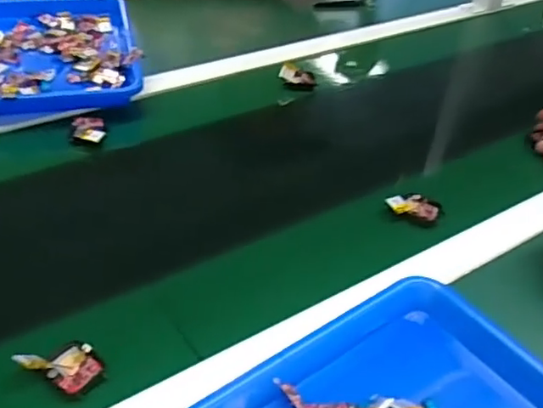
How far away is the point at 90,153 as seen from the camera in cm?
65.3

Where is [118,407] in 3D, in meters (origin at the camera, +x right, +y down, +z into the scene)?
(-0.109, 0.145, 0.415)

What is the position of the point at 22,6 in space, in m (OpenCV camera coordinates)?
(-0.373, -0.296, 0.871)

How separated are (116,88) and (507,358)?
0.532 meters

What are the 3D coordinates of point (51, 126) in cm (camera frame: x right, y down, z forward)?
(-25.2, -8.9, 66.5)

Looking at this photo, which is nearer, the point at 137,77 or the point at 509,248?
the point at 509,248

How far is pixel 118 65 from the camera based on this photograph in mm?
748

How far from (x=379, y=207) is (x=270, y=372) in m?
0.248

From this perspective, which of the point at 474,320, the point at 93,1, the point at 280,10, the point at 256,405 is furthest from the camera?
the point at 280,10

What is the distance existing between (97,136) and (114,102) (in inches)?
3.16

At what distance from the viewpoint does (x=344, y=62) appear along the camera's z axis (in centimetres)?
122.2

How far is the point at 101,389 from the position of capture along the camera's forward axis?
16.71 inches

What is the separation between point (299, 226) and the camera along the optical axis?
0.607 meters

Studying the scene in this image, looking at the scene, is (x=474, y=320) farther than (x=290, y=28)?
No

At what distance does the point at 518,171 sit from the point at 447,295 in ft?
0.998

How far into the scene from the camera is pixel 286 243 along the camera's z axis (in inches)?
23.66

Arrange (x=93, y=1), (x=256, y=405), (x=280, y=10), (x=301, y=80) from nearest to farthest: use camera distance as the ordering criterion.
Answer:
(x=256, y=405) → (x=301, y=80) → (x=93, y=1) → (x=280, y=10)

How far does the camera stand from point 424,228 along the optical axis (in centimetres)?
60.4

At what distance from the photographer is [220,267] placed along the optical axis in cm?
57.2

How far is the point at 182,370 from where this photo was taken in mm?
445

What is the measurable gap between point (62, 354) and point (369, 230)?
1.049 feet

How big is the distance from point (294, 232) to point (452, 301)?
181 millimetres

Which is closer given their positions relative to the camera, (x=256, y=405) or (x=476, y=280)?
(x=256, y=405)
